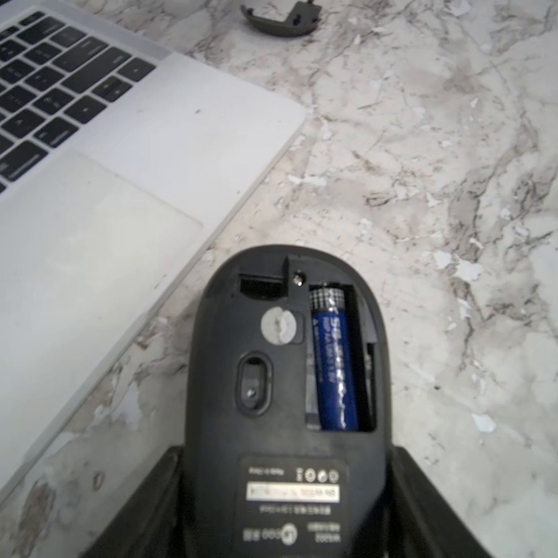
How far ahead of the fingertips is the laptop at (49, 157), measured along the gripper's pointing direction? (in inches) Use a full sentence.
The along-axis distance from the fingertips to the laptop at (49, 157) works out to 4.0 inches.

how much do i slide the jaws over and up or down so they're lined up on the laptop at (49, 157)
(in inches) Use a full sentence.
To center the laptop at (49, 157) on the tool axis, the gripper moves 4.5 inches to the left and 2.8 inches up.

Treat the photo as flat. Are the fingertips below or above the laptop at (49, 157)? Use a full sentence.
The fingertips appear below the laptop at (49, 157) in the photo.

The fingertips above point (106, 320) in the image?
No.

